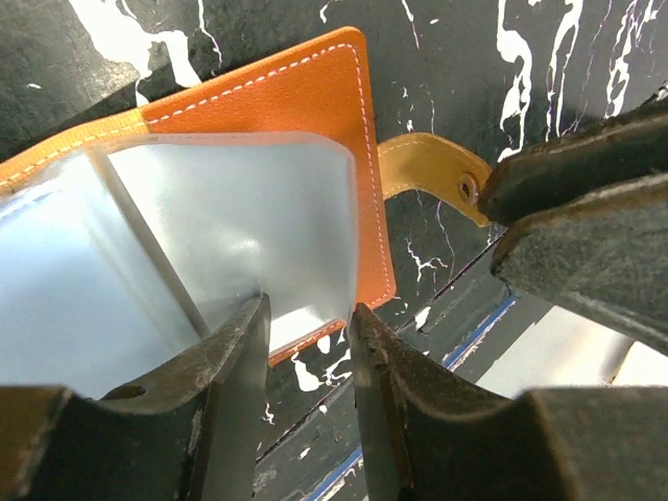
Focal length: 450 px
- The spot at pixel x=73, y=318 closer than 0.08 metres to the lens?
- Nope.
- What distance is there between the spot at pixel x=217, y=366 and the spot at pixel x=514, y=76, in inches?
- The distance is about 7.4 inches.
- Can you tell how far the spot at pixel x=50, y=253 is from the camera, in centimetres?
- Somewhere near 10.2 centimetres.
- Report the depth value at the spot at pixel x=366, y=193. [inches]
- It's 6.3 inches away.
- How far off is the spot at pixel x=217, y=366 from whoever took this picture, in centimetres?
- It's roughly 8.7 centimetres from the lens.
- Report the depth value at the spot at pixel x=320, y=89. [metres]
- The depth is 0.134 metres.
